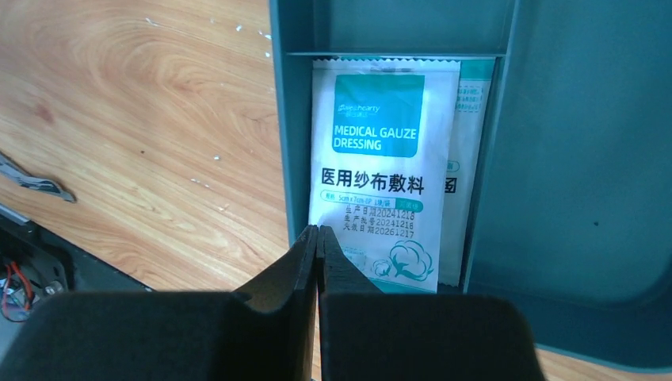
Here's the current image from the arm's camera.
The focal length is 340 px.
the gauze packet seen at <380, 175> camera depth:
14 cm
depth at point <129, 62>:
19 cm
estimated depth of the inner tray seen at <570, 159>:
13 cm
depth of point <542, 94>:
12 cm
